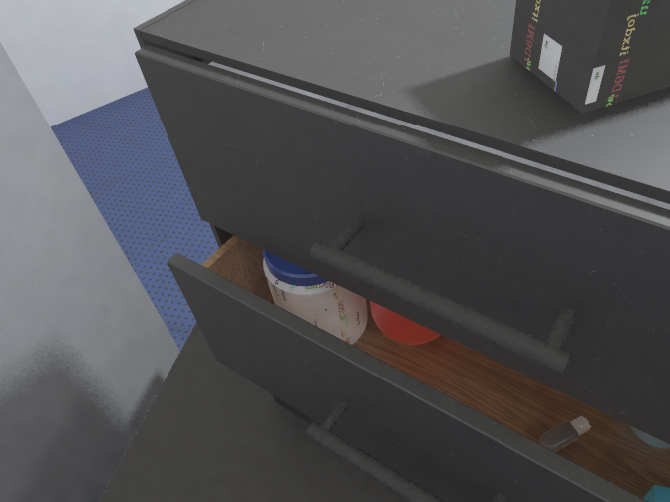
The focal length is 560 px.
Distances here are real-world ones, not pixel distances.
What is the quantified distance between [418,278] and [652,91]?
0.537 ft

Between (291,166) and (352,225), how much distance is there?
5.3 centimetres

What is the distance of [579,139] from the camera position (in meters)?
0.247

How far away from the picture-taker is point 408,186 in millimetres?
295

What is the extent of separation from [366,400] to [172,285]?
5.083 ft

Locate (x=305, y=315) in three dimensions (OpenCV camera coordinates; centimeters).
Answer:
(-2.6, 5.9, 50.8)

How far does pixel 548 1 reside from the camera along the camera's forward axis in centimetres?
25.7

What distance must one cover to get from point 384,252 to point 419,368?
226 millimetres

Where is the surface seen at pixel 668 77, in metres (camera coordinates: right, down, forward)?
(0.164, -0.086, 0.261)

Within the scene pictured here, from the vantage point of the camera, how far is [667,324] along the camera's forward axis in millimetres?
247

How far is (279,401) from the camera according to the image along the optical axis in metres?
0.701

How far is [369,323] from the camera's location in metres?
0.581

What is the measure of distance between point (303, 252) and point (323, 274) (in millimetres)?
22

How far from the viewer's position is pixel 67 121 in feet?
8.646

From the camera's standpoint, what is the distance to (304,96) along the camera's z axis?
0.313m

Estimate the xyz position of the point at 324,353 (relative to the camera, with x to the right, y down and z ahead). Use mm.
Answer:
(-7, 73, 396)

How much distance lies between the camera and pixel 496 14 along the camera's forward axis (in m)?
0.340
